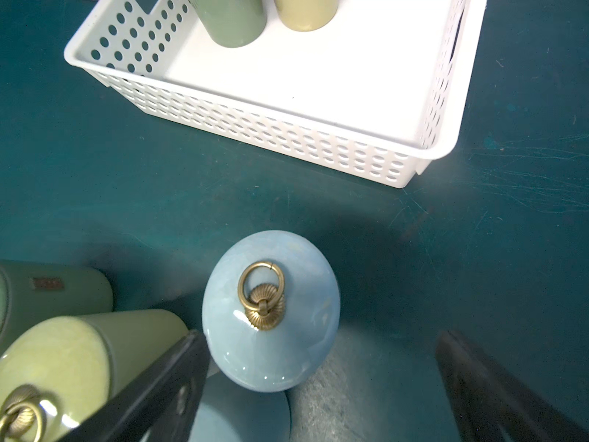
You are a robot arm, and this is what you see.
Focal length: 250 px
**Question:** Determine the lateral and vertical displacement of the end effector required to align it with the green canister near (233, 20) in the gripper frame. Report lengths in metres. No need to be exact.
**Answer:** left by 0.10 / up by 0.14

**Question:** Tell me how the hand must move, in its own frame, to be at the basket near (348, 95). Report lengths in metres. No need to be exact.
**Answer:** right by 0.03 / up by 0.07 / forward by 0.24

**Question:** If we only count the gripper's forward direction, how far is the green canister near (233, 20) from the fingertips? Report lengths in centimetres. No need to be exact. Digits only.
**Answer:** 28

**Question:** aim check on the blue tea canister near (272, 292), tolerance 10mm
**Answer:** no

